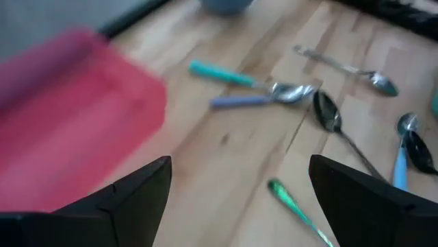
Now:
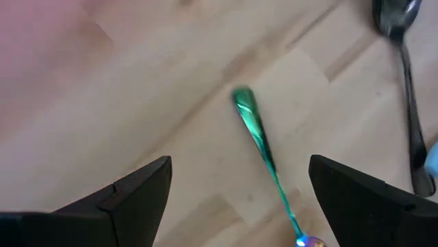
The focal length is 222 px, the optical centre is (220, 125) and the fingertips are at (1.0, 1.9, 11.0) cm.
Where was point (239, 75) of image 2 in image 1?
[266, 172]
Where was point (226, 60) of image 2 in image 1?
[257, 166]
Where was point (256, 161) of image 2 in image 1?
[294, 221]
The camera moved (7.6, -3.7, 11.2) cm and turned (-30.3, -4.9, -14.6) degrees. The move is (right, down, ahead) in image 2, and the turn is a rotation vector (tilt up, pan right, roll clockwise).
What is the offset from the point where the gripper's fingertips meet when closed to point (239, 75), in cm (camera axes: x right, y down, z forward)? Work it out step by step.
Match in image 1: (266, 172)
Lens distortion: small
With the camera's turn undone = (266, 172) rotated by (30.3, 4.9, 14.6) degrees = (289, 66)
Disparity in x = 289 - 239 = 50 px
Pixels from centre = 289 - 220 = 69 px
Depth = (focal length * move right - pixels from centre * move ahead) / disparity = (222 * 7.6 - 69 * 11.2) / 50 = (1687.2 - 772.8) / 50 = 914.4 / 50 = 18.3 cm
Right of the camera = (x - centre x) * depth / focal length = (239 - 220) * 18.3 / 222 = 1.6 cm
Down from the camera = (y - centre y) * depth / focal length = (75 - 125) * 18.3 / 222 = -4.1 cm
Offset = (right, down, depth) - fingertips = (1.6, -4.1, 18.3) - (1.0, 1.9, 11.0) = (0.6, -6.0, 7.3) cm
Between the fingers? no
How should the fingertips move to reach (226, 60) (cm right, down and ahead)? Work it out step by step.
Match in image 1: (257, 166)
Lens distortion: small
With the camera's turn undone = (257, 166) rotated by (30.3, 4.9, 14.6) degrees = (282, 57)
Disparity in x = 282 - 226 = 56 px
Pixels from centre = 282 - 220 = 62 px
Depth = (focal length * move right - pixels from centre * move ahead) / disparity = (222 * 7.6 - 62 * 11.2) / 56 = (1687.2 - 694.4) / 56 = 992.8 / 56 = 17.7 cm
Right of the camera = (x - centre x) * depth / focal length = (226 - 220) * 17.7 / 222 = 0.5 cm
Down from the camera = (y - centre y) * depth / focal length = (60 - 125) * 17.7 / 222 = -5.2 cm
Offset = (right, down, depth) - fingertips = (0.5, -5.2, 17.7) - (1.0, 1.9, 11.0) = (-0.5, -7.1, 6.7) cm
Between the fingers? no
